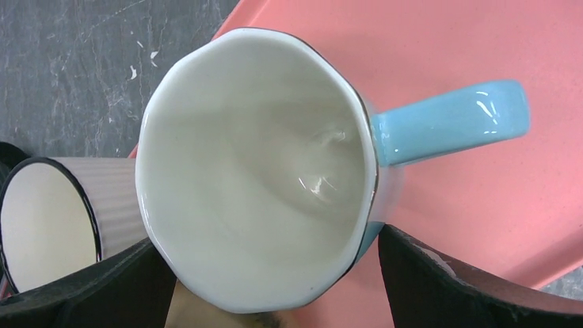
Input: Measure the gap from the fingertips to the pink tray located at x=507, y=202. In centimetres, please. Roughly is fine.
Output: 11
